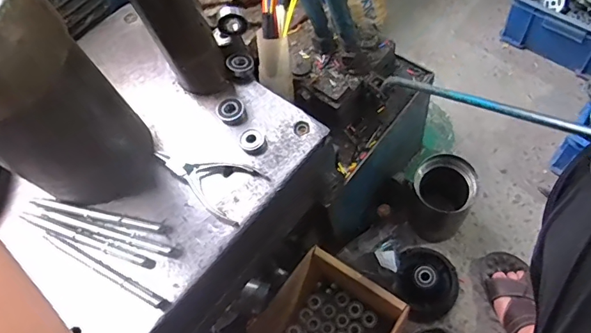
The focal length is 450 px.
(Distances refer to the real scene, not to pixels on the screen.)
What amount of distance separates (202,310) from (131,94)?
0.41 m

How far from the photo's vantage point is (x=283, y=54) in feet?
2.17

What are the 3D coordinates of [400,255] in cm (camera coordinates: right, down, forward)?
(21.7, 18.2, 89.4)

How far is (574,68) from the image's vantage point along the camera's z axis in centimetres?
105.0

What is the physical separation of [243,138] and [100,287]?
223mm

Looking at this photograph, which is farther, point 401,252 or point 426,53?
point 426,53

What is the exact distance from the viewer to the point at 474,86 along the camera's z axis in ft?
3.67

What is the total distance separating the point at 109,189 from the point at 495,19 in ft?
3.67

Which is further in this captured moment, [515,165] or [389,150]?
[515,165]

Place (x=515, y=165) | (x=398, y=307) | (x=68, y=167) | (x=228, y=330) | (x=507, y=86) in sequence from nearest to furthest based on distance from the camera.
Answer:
1. (x=68, y=167)
2. (x=398, y=307)
3. (x=228, y=330)
4. (x=515, y=165)
5. (x=507, y=86)

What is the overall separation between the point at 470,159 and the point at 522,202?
0.15 m

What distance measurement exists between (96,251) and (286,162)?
22.7cm

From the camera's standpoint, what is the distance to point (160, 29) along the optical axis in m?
0.52

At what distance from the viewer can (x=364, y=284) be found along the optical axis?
0.71 m

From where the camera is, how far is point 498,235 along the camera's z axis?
2.958 feet

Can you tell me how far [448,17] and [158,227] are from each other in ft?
3.44

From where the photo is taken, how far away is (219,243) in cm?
51.5

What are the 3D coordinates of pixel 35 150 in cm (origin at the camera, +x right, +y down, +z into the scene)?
(-24.6, -1.5, 48.0)

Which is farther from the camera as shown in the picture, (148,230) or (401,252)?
(401,252)

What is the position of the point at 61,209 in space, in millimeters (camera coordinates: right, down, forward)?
(-260, 50, 558)

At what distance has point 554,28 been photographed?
985 millimetres

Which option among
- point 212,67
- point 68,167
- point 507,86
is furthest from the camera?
point 507,86

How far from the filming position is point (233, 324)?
85.3cm
